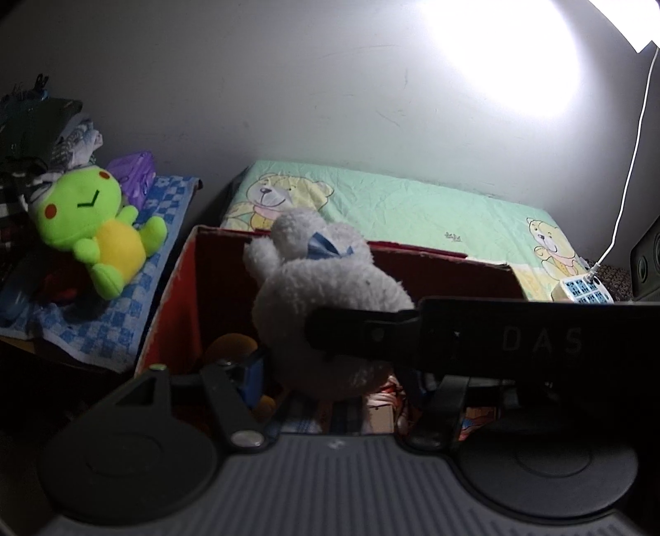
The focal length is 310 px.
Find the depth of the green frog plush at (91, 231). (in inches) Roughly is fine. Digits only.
11

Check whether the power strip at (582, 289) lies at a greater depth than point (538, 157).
no

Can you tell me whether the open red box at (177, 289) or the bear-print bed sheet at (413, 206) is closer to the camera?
open red box

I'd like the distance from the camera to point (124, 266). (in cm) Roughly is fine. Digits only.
31

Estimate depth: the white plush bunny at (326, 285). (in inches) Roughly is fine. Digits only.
5

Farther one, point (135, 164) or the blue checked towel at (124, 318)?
point (135, 164)

